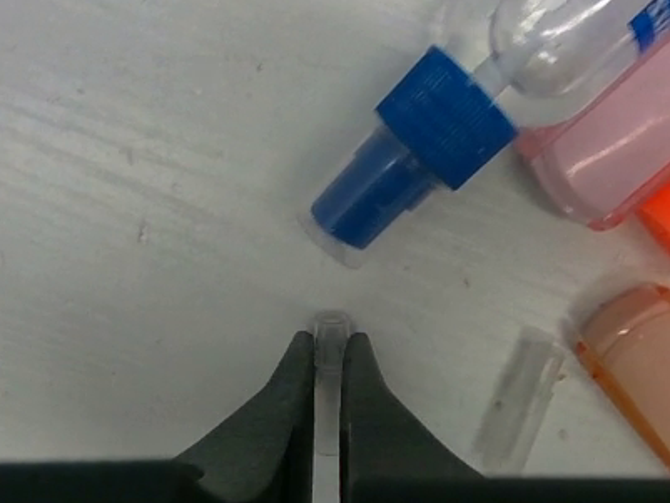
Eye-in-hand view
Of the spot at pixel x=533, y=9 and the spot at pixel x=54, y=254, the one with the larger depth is the spot at pixel x=54, y=254.
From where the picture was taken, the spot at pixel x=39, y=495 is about 3 cm away.
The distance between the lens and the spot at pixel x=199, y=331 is 15 cm.
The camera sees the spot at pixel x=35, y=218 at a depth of 15 cm.
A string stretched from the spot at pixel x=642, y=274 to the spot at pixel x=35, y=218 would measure 14 cm.
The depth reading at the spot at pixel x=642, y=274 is 14 cm.
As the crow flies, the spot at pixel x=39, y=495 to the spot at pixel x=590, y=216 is 12 cm.
